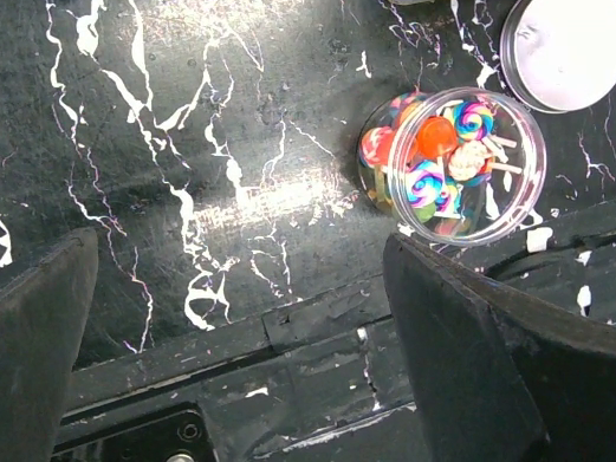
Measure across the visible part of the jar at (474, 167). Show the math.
True size ≈ 9.8 cm
Edge pixels: (360, 167), (545, 167)
Size in pixels = 545 - 360 = 185 px
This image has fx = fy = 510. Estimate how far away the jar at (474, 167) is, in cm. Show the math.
Distance from the camera = focal length * true size / size in pixels = 510 * 9.8 / 185 = 27.0 cm
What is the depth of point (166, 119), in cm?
29.0
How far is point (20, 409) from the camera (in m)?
0.099
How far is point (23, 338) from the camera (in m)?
0.101
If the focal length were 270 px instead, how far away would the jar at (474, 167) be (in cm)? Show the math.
Distance from the camera = focal length * true size / size in pixels = 270 * 9.8 / 185 = 14.3 cm
